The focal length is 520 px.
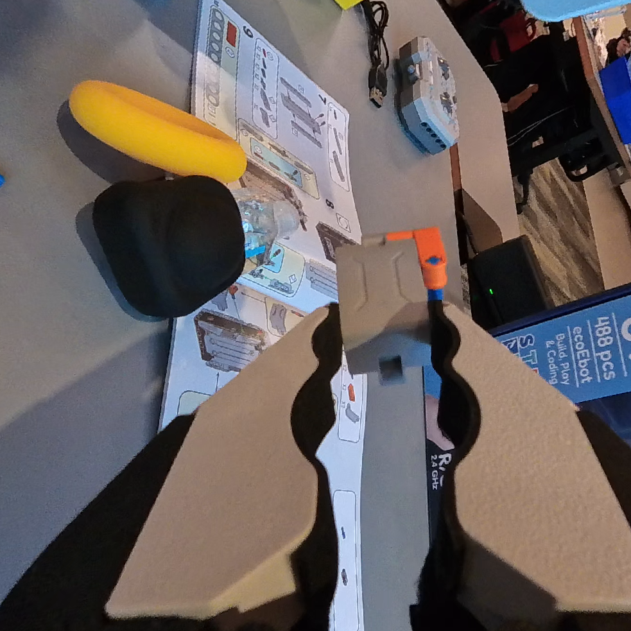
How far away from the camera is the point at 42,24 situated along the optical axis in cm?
24.2

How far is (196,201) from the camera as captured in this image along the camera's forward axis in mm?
206

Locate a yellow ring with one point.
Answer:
[152, 130]

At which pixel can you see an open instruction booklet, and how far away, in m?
(272, 110), 0.337 m

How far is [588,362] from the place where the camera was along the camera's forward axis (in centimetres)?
28.5

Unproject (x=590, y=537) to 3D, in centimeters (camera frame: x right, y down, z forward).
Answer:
(3.8, 3.1, 6.4)

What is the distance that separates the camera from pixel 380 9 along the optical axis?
0.496 metres

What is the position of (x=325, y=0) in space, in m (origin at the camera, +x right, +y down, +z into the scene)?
(0.014, -0.249, 0.435)

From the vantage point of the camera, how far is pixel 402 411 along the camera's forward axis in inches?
13.60

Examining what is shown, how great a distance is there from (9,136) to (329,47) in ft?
0.901

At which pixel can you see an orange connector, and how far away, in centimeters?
(422, 247), 15.0 centimeters

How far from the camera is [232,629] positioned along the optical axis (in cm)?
6.3

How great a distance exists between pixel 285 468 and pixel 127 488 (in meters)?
0.024

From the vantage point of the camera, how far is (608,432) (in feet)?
0.266

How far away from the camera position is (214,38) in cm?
31.6

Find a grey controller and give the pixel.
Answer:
(429,94)
